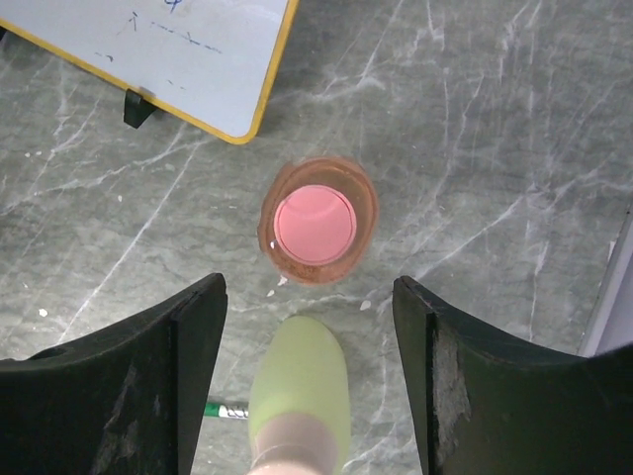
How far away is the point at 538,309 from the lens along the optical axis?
1.137 feet

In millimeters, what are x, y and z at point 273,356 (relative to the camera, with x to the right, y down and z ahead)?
(-34, 82, 262)

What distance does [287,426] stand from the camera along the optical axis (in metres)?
0.201

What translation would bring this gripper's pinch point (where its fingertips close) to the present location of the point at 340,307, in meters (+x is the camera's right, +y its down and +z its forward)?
(0.018, 0.048, 0.201)

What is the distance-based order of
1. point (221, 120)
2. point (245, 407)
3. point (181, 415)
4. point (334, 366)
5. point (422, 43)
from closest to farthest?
point (181, 415)
point (334, 366)
point (221, 120)
point (422, 43)
point (245, 407)

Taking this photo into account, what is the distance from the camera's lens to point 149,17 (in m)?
0.280

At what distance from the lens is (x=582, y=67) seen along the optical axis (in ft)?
1.084

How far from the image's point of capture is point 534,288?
34.5 centimetres

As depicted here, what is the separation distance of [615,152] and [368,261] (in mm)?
235

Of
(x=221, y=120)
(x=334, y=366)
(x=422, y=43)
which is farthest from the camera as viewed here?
(x=422, y=43)

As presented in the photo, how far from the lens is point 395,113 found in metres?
0.338

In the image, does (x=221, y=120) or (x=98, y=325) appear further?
(x=98, y=325)

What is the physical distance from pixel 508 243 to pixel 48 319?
42.7 centimetres

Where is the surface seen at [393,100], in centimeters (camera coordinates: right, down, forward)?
(6.0, -11.6, 33.7)

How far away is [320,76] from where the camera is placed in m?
0.337

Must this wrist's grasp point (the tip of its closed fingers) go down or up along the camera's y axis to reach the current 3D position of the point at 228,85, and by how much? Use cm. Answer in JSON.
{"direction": "up", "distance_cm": 13.0}

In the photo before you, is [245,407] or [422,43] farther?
[245,407]

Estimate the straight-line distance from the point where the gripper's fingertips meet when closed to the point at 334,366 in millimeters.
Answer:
154

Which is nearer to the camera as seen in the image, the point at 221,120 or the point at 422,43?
the point at 221,120

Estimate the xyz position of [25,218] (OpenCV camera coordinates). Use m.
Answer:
(-0.275, -0.015, 0.354)

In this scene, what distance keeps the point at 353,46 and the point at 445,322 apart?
301mm

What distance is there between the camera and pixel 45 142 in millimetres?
348

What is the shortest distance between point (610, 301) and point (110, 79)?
0.474 meters

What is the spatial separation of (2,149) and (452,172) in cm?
40.6

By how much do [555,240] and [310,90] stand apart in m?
0.254

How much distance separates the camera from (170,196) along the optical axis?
348 mm

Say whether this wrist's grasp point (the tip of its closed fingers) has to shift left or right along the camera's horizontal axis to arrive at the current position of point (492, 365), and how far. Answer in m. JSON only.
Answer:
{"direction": "right", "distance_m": 0.034}
